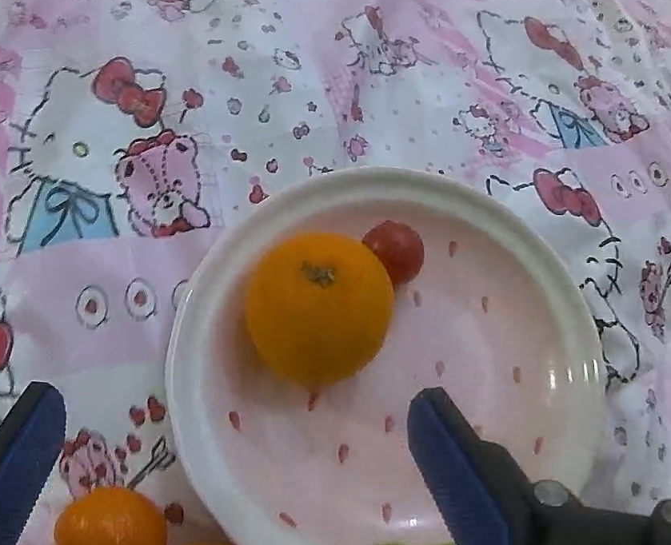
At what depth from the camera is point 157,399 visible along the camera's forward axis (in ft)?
0.633

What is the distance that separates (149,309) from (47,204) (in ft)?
0.255

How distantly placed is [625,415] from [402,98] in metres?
0.226

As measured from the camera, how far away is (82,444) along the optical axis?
0.178 metres

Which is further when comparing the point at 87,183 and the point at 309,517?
the point at 87,183

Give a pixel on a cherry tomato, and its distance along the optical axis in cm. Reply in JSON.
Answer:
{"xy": [394, 249], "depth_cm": 22.7}

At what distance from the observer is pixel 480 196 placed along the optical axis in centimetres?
24.8

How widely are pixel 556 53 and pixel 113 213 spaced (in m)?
0.342

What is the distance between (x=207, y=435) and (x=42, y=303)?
9.5 centimetres

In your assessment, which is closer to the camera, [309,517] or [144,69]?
[309,517]

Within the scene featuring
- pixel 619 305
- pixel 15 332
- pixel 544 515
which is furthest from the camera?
pixel 619 305

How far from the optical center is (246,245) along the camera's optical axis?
0.721 ft

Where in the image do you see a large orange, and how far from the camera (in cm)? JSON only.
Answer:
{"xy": [318, 306], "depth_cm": 18.4}

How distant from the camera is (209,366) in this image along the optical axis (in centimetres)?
19.8

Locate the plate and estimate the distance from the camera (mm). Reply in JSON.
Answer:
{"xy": [563, 297], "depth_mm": 233}

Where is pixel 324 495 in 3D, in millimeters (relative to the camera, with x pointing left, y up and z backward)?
(1, -95, -195)

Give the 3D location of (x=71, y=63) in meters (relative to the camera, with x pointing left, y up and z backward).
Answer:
(0.162, 0.134, -0.259)

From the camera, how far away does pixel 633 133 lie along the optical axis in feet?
1.021

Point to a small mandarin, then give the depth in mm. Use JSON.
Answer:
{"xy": [110, 535], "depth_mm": 143}

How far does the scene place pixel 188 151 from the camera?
244mm

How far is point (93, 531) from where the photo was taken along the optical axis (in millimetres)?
141
